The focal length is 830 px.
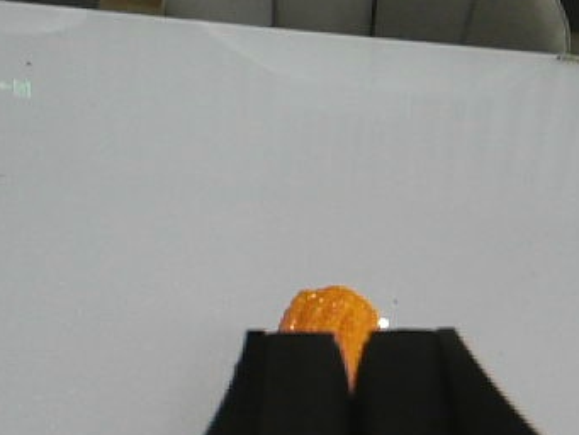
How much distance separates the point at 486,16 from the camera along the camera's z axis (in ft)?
3.208

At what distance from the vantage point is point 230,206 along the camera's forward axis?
0.545 meters

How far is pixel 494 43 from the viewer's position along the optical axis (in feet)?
3.157

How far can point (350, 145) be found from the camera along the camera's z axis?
642 mm

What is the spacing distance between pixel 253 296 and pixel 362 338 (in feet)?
0.354

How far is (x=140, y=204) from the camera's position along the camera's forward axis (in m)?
0.541

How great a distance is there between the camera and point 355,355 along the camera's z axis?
351 mm

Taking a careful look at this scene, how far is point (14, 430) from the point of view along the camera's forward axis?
1.202 ft

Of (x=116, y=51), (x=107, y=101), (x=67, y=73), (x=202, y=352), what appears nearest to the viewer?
(x=202, y=352)

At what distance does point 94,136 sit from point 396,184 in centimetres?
22.6

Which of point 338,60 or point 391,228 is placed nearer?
point 391,228

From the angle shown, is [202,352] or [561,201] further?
[561,201]

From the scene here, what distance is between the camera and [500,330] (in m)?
0.443

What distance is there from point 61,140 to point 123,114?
65 millimetres

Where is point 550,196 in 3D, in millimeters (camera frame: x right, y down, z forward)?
(186, -15, 585)

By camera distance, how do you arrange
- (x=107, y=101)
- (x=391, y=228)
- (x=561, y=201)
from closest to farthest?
1. (x=391, y=228)
2. (x=561, y=201)
3. (x=107, y=101)

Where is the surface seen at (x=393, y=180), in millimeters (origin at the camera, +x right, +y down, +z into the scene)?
(74, -26, 590)

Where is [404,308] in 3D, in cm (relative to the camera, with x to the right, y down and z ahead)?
(6.3, 4.9, 45.6)

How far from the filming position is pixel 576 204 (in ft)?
1.883

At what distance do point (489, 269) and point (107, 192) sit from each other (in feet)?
0.815

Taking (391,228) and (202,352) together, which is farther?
(391,228)

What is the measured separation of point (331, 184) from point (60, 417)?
26.7 cm

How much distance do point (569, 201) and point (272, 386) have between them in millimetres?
521
